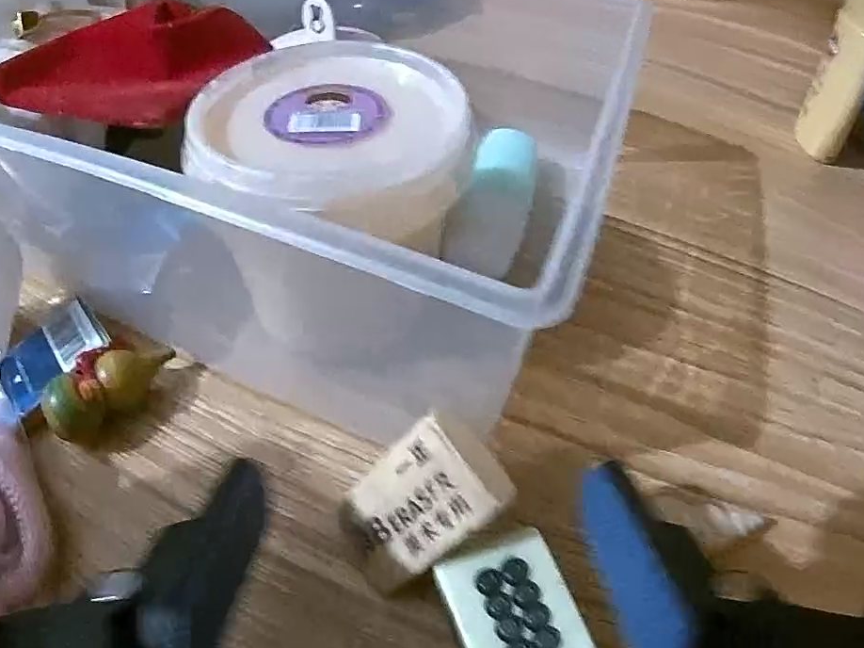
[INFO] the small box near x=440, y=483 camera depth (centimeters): 10.5
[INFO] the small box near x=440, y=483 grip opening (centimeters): 2.3
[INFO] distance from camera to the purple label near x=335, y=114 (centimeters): 12.1
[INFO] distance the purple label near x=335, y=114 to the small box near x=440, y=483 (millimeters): 80
